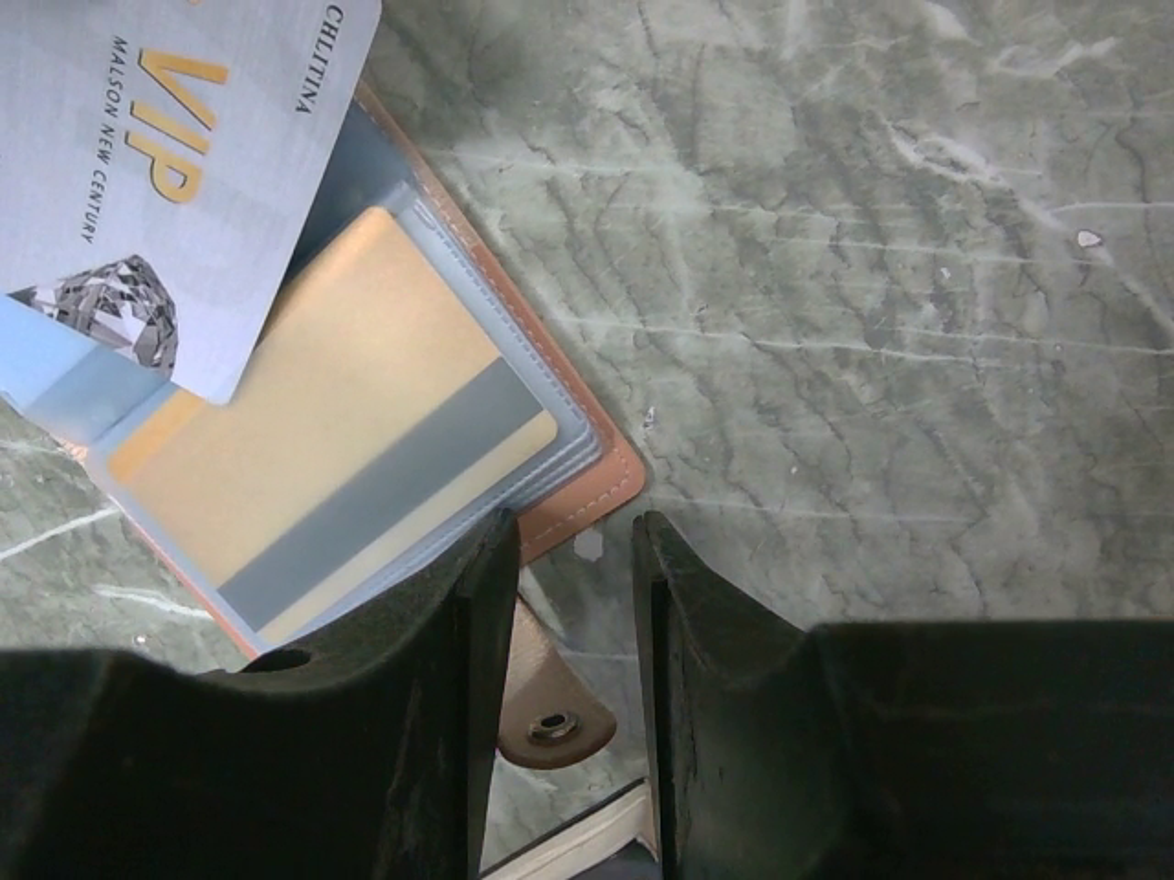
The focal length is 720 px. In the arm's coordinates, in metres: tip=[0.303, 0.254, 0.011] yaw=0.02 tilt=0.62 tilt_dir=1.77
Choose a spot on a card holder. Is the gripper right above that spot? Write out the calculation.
Card holder: pixel (606, 481)
Where the gripper would land: (586, 515)
Offset right in the picture: about 0.004 m
Offset up in the picture: about 0.008 m
Picture right, in the arm's axes = (cos(yaw), sin(yaw)) = (cos(0.02), sin(0.02)) = (1.000, 0.020)
Picture up, in the arm's axes = (-sin(yaw), cos(yaw)) = (-0.020, 1.000)
Move = offset right * picture right + offset up * picture up = 0.004 * (1.000, 0.020) + 0.008 * (-0.020, 1.000) = (0.004, 0.008) m
Target = tip + move = (0.303, 0.254) + (0.004, 0.008) = (0.307, 0.262) m
Distance to move = sqrt(0.004^2 + 0.008^2) = 0.009 m
Lined up (within 0.02 m)? 0.009 < 0.02, so yes
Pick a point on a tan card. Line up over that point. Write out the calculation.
Tan card: pixel (332, 431)
Where the gripper would land: (586, 515)
Offset right in the picture: about -0.049 m
Offset up in the picture: about 0.019 m
Picture right, in the arm's axes = (cos(yaw), sin(yaw)) = (cos(0.02), sin(0.02)) = (1.000, 0.020)
Picture up, in the arm's axes = (-sin(yaw), cos(yaw)) = (-0.020, 1.000)
Move = offset right * picture right + offset up * picture up = -0.049 * (1.000, 0.020) + 0.019 * (-0.020, 1.000) = (-0.049, 0.018) m
Target = tip + move = (0.303, 0.254) + (-0.049, 0.018) = (0.254, 0.272) m
Distance to move = sqrt((-0.049)^2 + 0.018^2) = 0.052 m
Lined up before moving (within 0.02 m)? 0.052 >= 0.02, so no
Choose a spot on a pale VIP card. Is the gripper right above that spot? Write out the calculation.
Pale VIP card: pixel (149, 165)
Where the gripper would land: (586, 515)
Offset right in the picture: about -0.069 m
Offset up in the picture: about 0.067 m
Picture right, in the arm's axes = (cos(yaw), sin(yaw)) = (cos(0.02), sin(0.02)) = (1.000, 0.020)
Picture up, in the arm's axes = (-sin(yaw), cos(yaw)) = (-0.020, 1.000)
Move = offset right * picture right + offset up * picture up = -0.069 * (1.000, 0.020) + 0.067 * (-0.020, 1.000) = (-0.070, 0.066) m
Target = tip + move = (0.303, 0.254) + (-0.070, 0.066) = (0.233, 0.320) m
Distance to move = sqrt((-0.070)^2 + 0.066^2) = 0.096 m
Lined up (within 0.02 m)? 0.096 >= 0.02, so no
